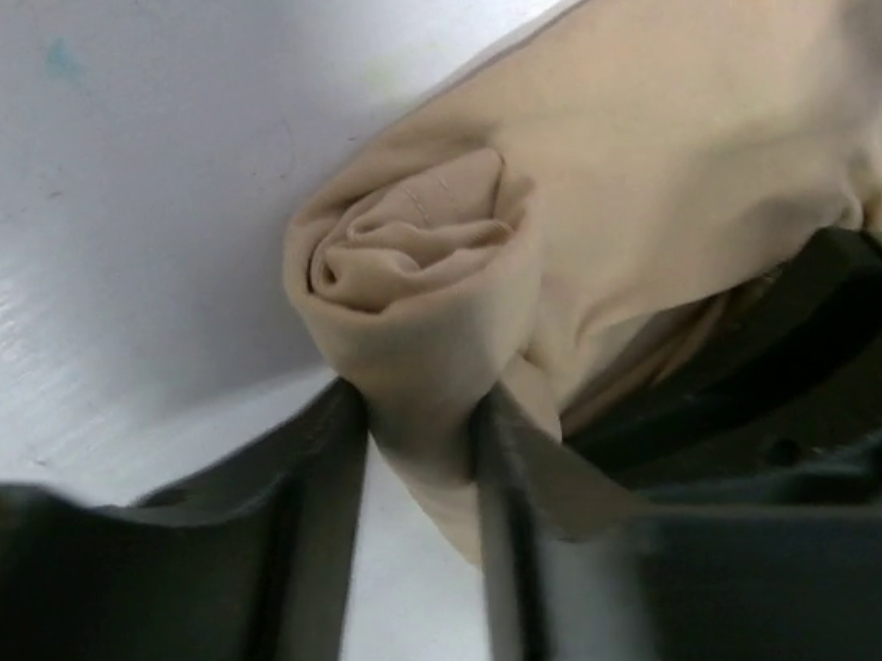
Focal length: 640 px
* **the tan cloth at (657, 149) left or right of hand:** right
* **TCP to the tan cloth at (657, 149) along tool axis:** 60 millimetres
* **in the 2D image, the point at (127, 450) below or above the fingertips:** below
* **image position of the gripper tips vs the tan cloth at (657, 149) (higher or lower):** lower
